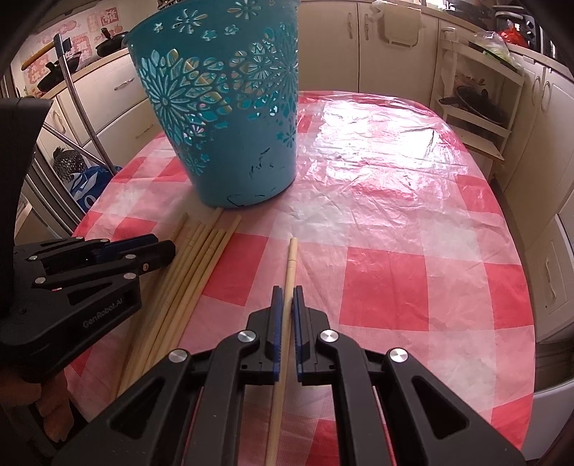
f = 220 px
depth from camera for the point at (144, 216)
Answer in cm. 19.4
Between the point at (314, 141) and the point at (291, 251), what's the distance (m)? 0.154
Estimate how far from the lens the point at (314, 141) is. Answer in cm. 24.0
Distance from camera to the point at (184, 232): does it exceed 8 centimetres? Yes
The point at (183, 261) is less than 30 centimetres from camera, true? Yes
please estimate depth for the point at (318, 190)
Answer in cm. 18.8
